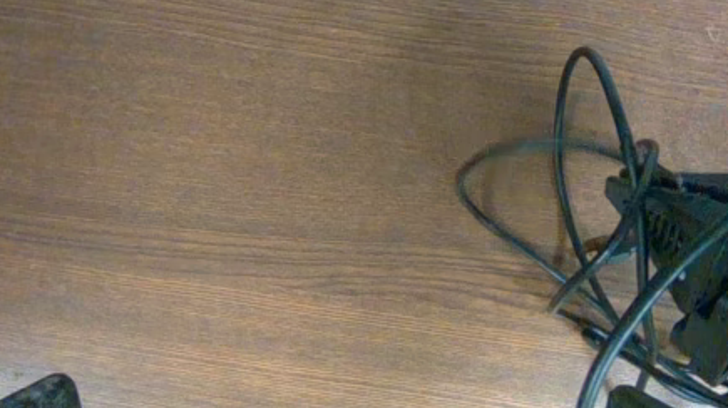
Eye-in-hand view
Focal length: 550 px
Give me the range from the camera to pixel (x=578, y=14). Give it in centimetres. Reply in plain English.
Its depth is about 40.6 cm.
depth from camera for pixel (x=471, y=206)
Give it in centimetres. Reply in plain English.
39.4 cm or so.
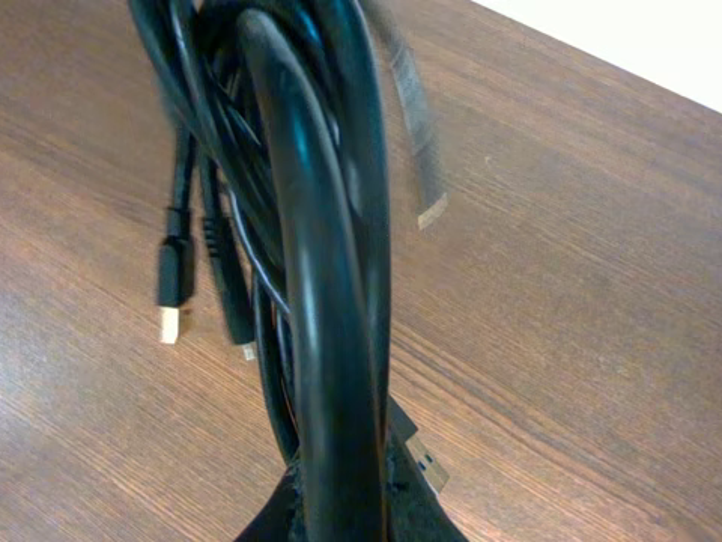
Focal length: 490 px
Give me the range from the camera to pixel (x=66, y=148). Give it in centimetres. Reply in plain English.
Its depth is about 44.5 cm.
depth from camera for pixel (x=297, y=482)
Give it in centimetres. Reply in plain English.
6.7 cm or so.
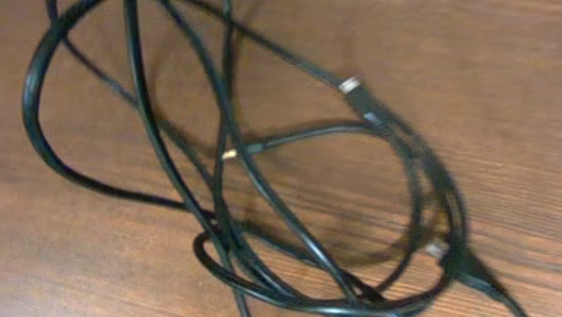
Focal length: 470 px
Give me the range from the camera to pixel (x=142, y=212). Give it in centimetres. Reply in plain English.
Its depth is about 33.6 cm.
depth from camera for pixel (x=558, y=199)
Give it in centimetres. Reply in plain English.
26.6 cm or so.
